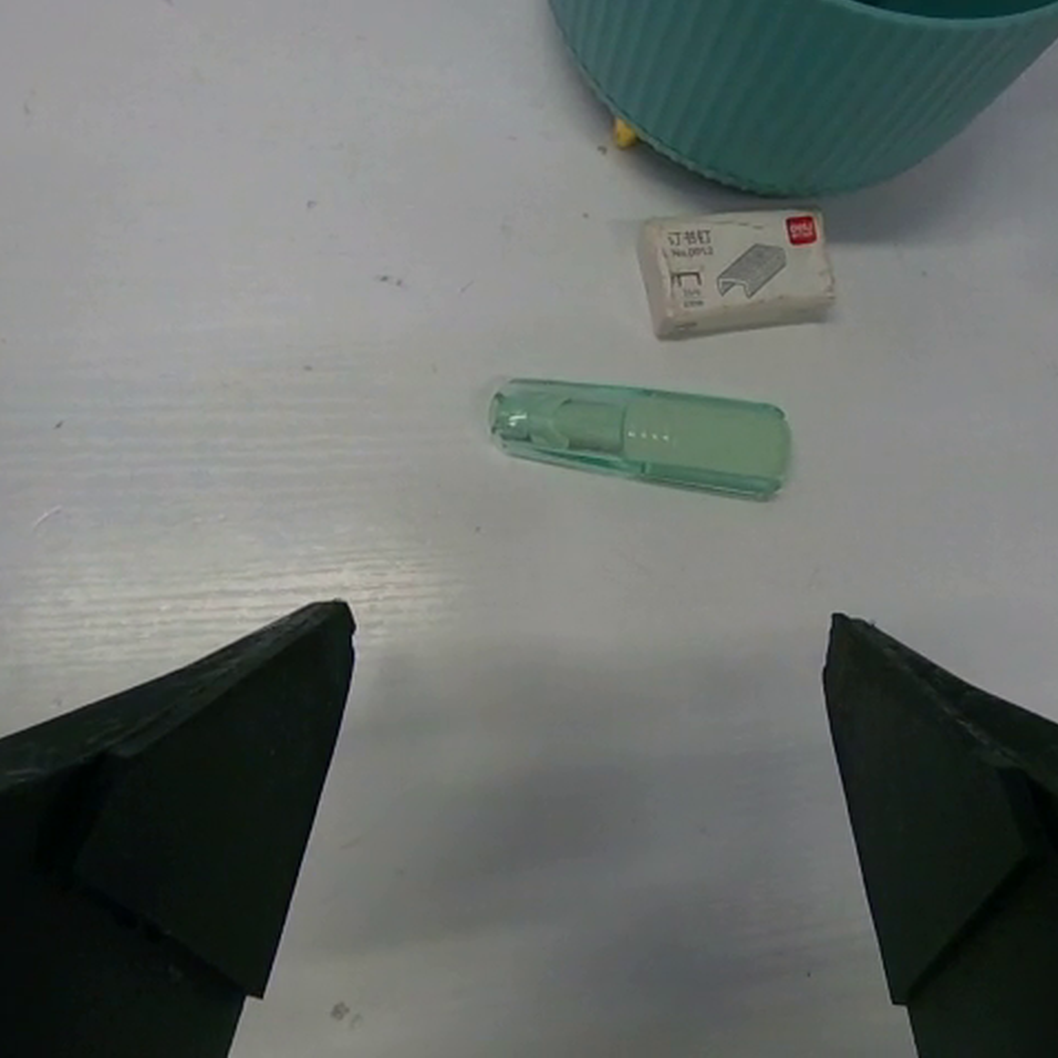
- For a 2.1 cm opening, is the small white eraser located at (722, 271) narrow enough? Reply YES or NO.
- NO.
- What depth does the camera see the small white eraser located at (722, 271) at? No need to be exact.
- 25 cm.
